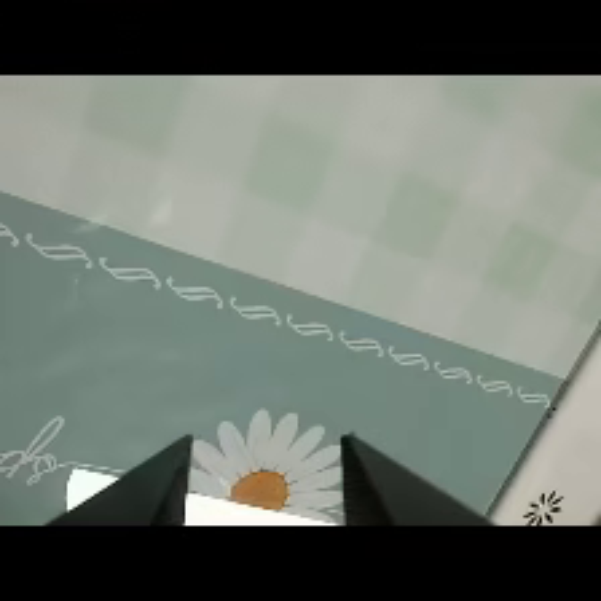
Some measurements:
(1) What distance is there between the surface at (331, 317) and the surface at (315, 508)?
Solution: 13.6 centimetres.
(2) I'd like the distance from the camera to the surface at (315, 508).
Solution: 40.8 centimetres.
(3) which is deeper the surface at (291, 363) or the surface at (564, 449)
Solution: The surface at (564, 449).
(4) How far is the surface at (468, 376) away from the surface at (564, 449)?
Solution: 9.3 centimetres.
(5) For the surface at (17, 299) and the surface at (465, 414), whose distance to the camera is larger?
Solution: The surface at (465, 414).
(6) How much distance separates the camera from the surface at (331, 317)?
Solution: 35.5 centimetres.
